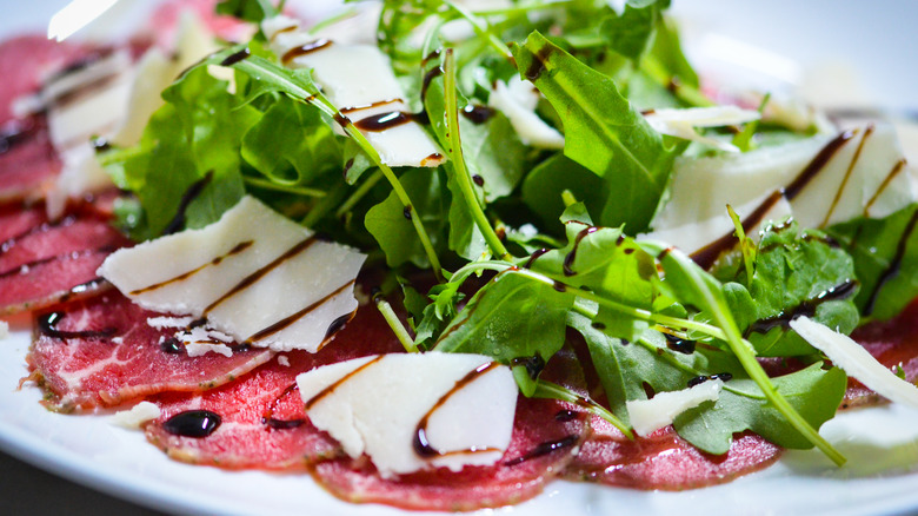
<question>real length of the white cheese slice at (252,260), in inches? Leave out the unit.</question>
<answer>2.4</answer>
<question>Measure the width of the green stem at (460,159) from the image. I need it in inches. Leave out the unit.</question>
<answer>0.1</answer>
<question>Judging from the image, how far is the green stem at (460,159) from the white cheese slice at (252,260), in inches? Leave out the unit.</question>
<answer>2.3</answer>
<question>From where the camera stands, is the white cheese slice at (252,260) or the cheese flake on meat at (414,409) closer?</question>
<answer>cheese flake on meat</answer>
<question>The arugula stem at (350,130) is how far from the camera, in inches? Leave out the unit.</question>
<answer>10.9</answer>
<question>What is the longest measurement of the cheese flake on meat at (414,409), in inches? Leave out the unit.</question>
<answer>1.7</answer>
